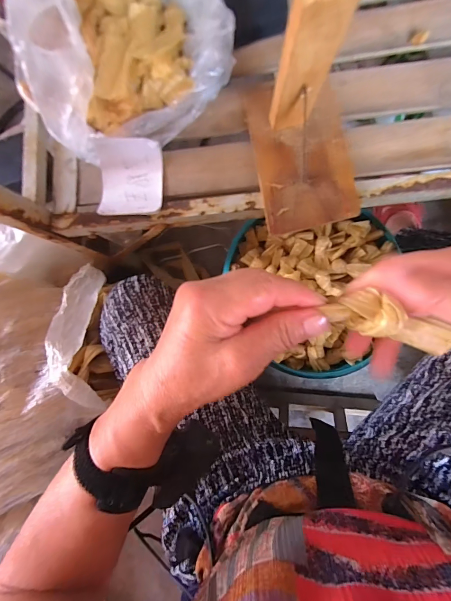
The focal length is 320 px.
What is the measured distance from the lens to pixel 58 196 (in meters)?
0.396

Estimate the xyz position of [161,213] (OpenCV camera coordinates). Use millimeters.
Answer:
(-78, -107, 382)

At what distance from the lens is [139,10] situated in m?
0.344

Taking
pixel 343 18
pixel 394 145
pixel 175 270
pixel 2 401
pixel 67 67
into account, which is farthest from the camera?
pixel 175 270

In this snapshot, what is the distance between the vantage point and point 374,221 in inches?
18.40

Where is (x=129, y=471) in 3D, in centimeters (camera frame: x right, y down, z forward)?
(-6.4, 11.2, 22.2)

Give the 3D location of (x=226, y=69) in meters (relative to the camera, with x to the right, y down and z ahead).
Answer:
(0.001, -0.269, 0.353)

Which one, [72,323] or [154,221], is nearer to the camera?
[154,221]

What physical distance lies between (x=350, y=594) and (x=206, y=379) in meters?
0.166

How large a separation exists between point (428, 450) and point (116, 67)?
0.535 metres

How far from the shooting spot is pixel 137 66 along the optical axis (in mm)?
351

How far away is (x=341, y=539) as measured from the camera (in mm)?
256

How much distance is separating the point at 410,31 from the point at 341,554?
533 mm

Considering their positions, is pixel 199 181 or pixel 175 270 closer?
pixel 199 181

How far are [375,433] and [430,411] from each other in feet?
0.220

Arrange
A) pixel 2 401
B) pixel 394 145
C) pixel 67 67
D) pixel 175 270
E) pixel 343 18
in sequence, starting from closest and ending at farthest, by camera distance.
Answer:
1. pixel 343 18
2. pixel 67 67
3. pixel 394 145
4. pixel 2 401
5. pixel 175 270

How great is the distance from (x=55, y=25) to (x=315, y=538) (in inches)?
22.22

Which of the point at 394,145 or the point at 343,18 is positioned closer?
the point at 343,18

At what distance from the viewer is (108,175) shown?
0.385 m

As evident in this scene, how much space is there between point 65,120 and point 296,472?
453mm

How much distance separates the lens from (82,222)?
390mm

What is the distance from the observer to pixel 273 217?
1.172 ft

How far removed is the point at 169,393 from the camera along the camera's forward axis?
19.5 cm
